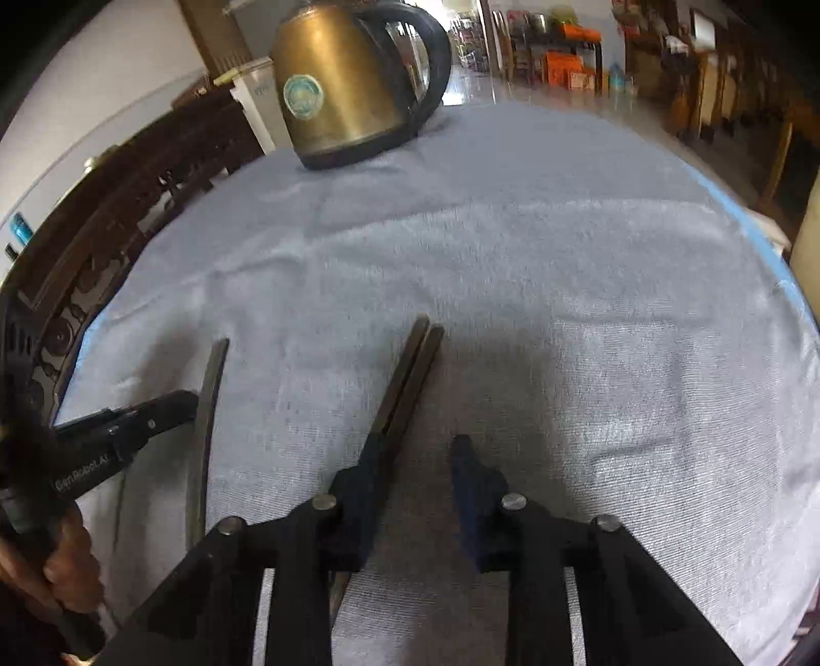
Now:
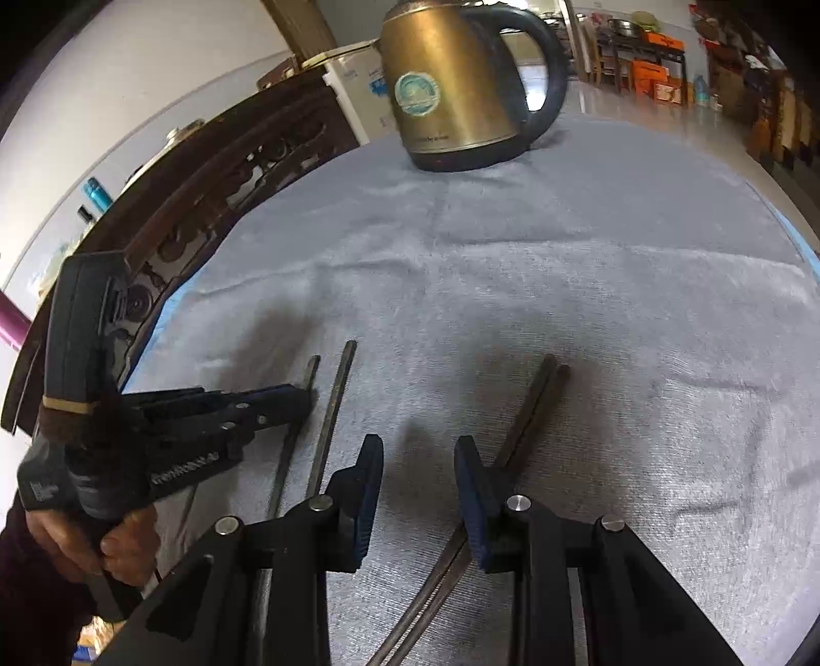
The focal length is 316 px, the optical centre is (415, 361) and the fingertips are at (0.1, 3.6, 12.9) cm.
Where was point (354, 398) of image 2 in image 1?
[240, 390]
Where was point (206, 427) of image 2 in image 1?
[97, 433]
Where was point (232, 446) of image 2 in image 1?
[120, 449]
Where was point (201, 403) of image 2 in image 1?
[102, 418]
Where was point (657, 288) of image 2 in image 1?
[543, 240]
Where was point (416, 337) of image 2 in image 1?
[296, 324]
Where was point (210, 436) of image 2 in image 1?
[100, 442]
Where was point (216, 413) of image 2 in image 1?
[110, 423]
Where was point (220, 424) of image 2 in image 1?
[108, 430]
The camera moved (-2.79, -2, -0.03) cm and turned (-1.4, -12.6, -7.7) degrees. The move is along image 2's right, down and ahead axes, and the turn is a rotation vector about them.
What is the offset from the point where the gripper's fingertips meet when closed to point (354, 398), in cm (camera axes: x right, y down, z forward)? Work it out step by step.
In image 1: (240, 390)
Lens distortion: large, but it has little effect on this depth
Without the rotation = (240, 390) rotated by (1.4, 12.6, 7.7) degrees = (321, 363)
Parallax in y = 363 - 398 = -35 px
Pixels from centre = 363 - 361 = 2 px
Depth = (focal length · move down - pixels from centre · move ahead) / parallax = (316 · (-2) - 2 · (-0.03)) / (-35) = (-632 - (-0.06)) / (-35) = -631.94 / (-35) = 18.1 cm
Right of the camera = (x - centre x) · depth / focal length = (354 - 415) · 18.1 / 316 = -3.5 cm
Down from the camera = (y - centre y) · depth / focal length = (398 - 361) · 18.1 / 316 = 2.1 cm
From the fingertips = (right, down, depth) - fingertips = (-3.5, 2.1, 18.1) - (0.1, 3.6, 12.9) = (-3.6, -1.5, 5.2) cm
Between the fingers? no
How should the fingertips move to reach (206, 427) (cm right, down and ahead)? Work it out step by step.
In image 1: (97, 433)
Lens distortion: too large to triangulate
Depth ≈ 11.9 cm
Right of the camera ≈ -9.5 cm
Down from the camera ≈ 3.0 cm
From the fingertips = (right, down, depth) - fingertips = (-9.5, 3.0, 11.9) - (0.1, 3.6, 12.9) = (-9.6, -0.6, -1.0) cm
Between the fingers? no
